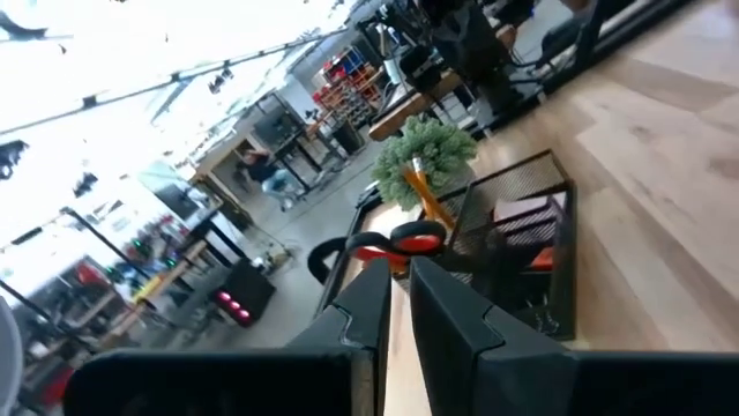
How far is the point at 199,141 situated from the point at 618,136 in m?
5.557

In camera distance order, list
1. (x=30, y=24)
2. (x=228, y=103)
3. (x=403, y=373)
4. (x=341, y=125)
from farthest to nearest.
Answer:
(x=341, y=125) → (x=228, y=103) → (x=30, y=24) → (x=403, y=373)

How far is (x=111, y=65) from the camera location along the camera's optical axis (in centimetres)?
393.8

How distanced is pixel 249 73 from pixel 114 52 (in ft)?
5.846

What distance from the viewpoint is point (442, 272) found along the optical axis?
0.307ft

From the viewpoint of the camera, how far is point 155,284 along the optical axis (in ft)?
11.143

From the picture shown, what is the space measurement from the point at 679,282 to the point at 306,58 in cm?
584.6

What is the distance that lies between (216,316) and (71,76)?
2761 mm

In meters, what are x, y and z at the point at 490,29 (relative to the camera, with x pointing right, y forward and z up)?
(0.196, 0.619, 0.303)

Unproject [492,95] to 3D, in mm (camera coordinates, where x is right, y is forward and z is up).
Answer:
(227, 703, 218)

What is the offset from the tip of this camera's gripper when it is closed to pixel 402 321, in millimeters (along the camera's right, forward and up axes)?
(26, 336, -113)

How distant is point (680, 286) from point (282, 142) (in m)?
5.829

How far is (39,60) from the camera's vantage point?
3.305 metres

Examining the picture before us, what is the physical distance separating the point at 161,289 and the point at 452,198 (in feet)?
12.139

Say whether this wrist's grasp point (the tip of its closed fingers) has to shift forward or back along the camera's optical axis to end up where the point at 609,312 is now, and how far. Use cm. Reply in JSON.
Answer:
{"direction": "forward", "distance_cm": 16.6}

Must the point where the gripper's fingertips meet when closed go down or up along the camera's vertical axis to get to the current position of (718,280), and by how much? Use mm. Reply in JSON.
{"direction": "down", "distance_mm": 26}

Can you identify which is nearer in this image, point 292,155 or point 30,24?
point 30,24

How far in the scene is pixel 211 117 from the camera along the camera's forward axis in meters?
5.338

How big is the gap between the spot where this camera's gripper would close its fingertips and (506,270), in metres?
0.275

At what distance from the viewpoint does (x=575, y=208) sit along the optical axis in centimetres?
38.8

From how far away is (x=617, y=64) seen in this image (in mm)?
583

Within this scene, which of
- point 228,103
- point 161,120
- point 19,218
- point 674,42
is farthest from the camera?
point 228,103

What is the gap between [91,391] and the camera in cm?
3.5

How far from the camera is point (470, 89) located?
0.713m

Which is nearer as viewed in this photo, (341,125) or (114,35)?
(114,35)

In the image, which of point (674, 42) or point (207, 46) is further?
point (207, 46)

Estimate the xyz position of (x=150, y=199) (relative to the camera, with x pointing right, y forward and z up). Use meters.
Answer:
(-2.581, 4.331, 0.138)
